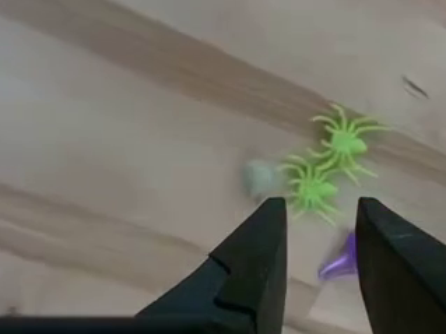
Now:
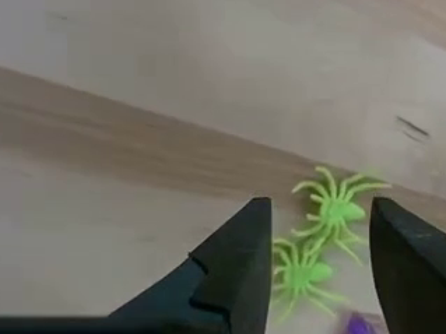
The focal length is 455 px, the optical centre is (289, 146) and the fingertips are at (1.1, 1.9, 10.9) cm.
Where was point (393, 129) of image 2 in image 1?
[398, 85]
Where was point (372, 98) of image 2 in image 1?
[384, 60]
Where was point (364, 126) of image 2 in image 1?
[375, 80]
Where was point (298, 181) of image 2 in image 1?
[315, 114]
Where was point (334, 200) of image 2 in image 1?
[344, 133]
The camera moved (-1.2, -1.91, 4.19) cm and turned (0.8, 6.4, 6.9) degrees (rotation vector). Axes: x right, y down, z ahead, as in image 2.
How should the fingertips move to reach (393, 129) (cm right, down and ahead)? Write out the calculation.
Same point in image 1: (398, 85)
Lens distortion: small
Without the rotation = (398, 85) rotated by (-0.8, -6.4, -6.9) degrees = (338, 83)
Disparity in x = 338 − 393 = -55 px
Pixels from centre = 338 − 289 = 49 px
Depth = (focal length × move right − pixels from centre × move ahead) ÷ disparity = (455 × (-1.2) − 49 × 4.19) ÷ (-55) = (-546 − 205.31) ÷ (-55) = -751.31 ÷ (-55) = 13.7 cm
Right of the camera = (x − centre x) × depth ÷ focal length = (393 − 289) × 13.7 ÷ 455 = 3.1 cm
Down from the camera = (y − centre y) × depth ÷ focal length = (129 − 146) × 13.7 ÷ 455 = -0.5 cm
From the fingertips = (right, down, depth) − fingertips = (3.1, -0.5, 13.7) − (1.1, 1.9, 10.9) = (2.0, -2.4, 2.8) cm
Would the fingertips close on that exact spot? no
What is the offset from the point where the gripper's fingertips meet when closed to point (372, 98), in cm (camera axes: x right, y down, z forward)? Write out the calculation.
Same point in image 1: (384, 60)
Lens distortion: small
Without the rotation = (384, 60) rotated by (-0.8, -6.4, -6.9) degrees = (322, 60)
Disparity in x = 322 − 372 = -50 px
Pixels from centre = 322 − 289 = 33 px
Depth = (focal length × move right − pixels from centre × move ahead) ÷ disparity = (455 × (-1.2) − 33 × 4.19) ÷ (-50) = (-546 − 138.27) ÷ (-50) = -684.27 ÷ (-50) = 13.7 cm
Right of the camera = (x − centre x) × depth ÷ focal length = (372 − 289) × 13.7 ÷ 455 = 2.5 cm
Down from the camera = (y − centre y) × depth ÷ focal length = (98 − 146) × 13.7 ÷ 455 = -1.4 cm
From the fingertips = (right, down, depth) − fingertips = (2.5, -1.4, 13.7) − (1.1, 1.9, 10.9) = (1.4, -3.3, 2.8) cm
Would the fingertips close on that exact spot? no
